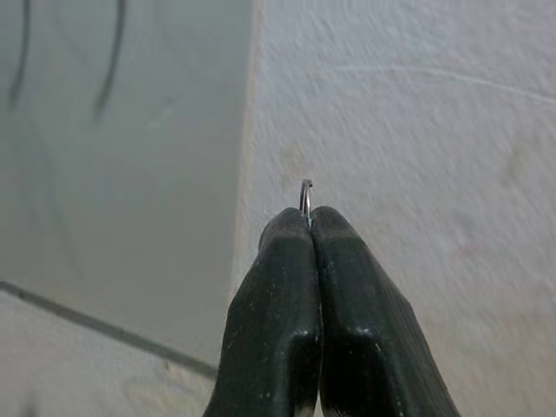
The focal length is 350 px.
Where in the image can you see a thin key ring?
(304,194)

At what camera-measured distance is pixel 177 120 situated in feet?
0.499

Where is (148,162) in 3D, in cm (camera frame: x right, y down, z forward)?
(-6.0, -2.0, 16.2)

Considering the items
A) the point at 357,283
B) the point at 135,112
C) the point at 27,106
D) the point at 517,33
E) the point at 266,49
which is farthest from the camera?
the point at 27,106

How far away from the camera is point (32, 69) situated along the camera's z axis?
0.177 metres

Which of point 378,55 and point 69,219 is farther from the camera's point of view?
point 69,219

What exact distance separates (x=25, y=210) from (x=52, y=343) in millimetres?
86

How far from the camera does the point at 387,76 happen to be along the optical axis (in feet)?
0.396

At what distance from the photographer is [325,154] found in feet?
0.436

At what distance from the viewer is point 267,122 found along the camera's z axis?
5.46 inches

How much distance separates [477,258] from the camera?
12.1 centimetres

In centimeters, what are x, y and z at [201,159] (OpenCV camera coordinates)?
(-3.3, -2.0, 15.2)

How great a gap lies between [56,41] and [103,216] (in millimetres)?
87

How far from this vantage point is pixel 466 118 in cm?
11.5

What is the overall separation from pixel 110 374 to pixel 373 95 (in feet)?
0.677

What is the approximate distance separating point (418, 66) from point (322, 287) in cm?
8.8

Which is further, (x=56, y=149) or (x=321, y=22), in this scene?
(x=56, y=149)

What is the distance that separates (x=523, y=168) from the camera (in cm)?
11.2
